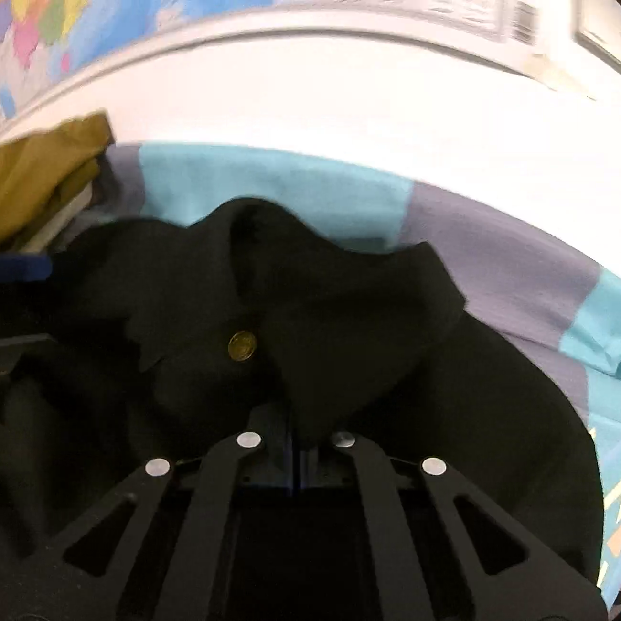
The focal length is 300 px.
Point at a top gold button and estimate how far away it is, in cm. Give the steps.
Location: (241, 347)
Endpoints: (242, 330), (242, 361)
Size in pixels = 361 - 330 = 31 px
Real size ≈ 1.3 cm
Distance from the camera = focal length · real size / size in pixels = 300 · 1.3 / 31 = 12.6 cm
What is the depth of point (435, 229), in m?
0.180
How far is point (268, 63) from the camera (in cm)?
14.9
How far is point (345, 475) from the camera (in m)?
0.073
